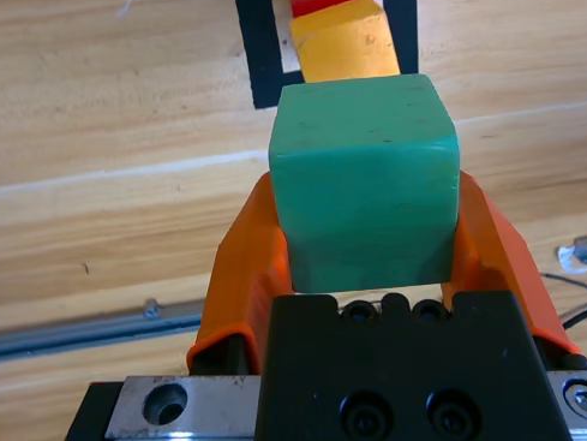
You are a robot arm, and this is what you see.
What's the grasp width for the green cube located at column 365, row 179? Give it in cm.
4.2
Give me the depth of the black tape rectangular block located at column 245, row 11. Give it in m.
0.262
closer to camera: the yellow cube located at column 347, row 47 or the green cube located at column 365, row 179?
green cube
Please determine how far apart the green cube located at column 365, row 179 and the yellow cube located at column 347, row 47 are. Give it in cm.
10.6
